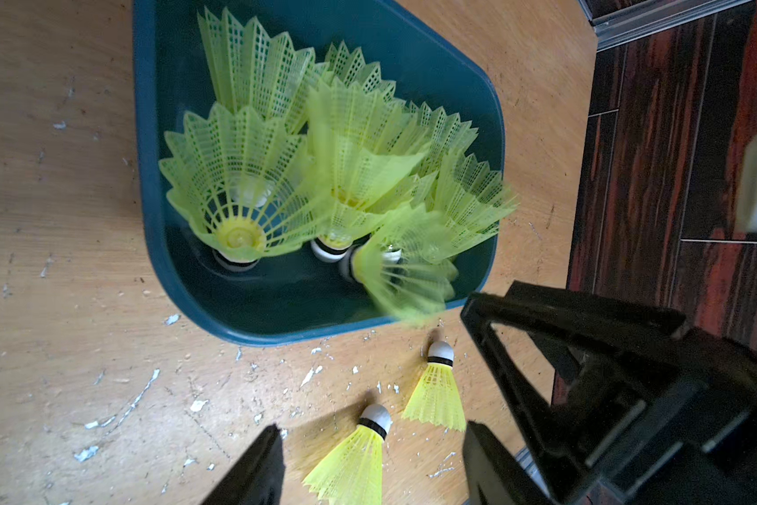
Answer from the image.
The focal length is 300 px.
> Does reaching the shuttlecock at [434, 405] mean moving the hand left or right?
Right!
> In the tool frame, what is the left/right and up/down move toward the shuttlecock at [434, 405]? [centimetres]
Move the gripper 6.5 centimetres to the right and 14.7 centimetres down.
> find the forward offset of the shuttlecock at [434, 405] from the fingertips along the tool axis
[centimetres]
13.4 centimetres along the approach axis.
